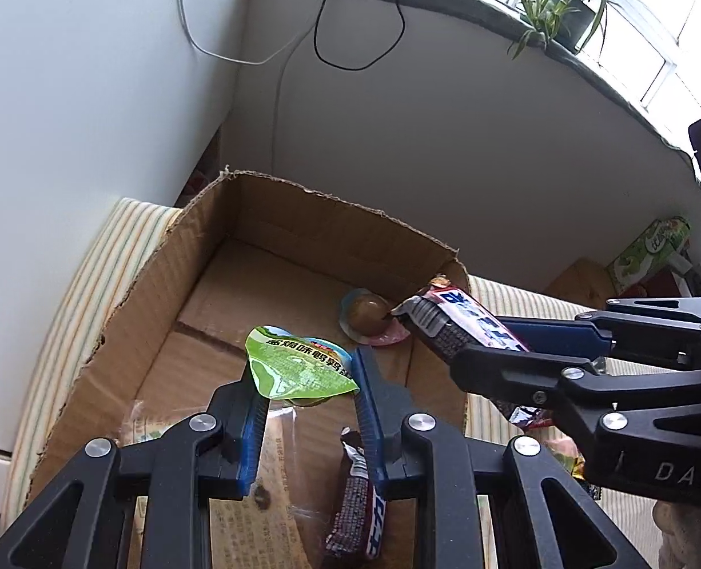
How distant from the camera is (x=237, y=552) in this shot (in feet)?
0.372

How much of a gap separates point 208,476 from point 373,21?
0.572 m

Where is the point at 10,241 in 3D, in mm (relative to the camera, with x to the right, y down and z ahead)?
(-179, -20, 120)

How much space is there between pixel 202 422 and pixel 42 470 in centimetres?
9.8

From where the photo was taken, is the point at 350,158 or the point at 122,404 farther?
the point at 350,158

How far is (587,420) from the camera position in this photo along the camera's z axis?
0.073 m

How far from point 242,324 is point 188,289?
0.135ft

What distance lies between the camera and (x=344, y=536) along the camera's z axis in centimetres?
13.9

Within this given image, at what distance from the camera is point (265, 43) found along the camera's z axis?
1.495ft

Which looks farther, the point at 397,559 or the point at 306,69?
the point at 306,69

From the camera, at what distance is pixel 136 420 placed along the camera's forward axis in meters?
0.132

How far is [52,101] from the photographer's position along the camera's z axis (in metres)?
0.120

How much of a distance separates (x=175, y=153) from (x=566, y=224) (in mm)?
852

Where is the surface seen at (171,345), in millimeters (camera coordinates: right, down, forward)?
(-107, 38, 191)

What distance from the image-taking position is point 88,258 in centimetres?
20.7

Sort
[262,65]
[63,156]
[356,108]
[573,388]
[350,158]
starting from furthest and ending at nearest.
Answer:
[350,158] > [356,108] > [262,65] > [63,156] > [573,388]

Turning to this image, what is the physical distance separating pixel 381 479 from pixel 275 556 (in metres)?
0.100

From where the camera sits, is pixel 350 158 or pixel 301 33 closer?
pixel 301 33

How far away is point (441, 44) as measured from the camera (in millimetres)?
446

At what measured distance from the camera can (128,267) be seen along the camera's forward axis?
21.4cm

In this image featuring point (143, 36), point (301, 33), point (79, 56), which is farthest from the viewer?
point (301, 33)

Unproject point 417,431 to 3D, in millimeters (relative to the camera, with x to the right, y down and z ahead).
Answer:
(16, 35, 77)

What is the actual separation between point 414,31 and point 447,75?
0.095 metres
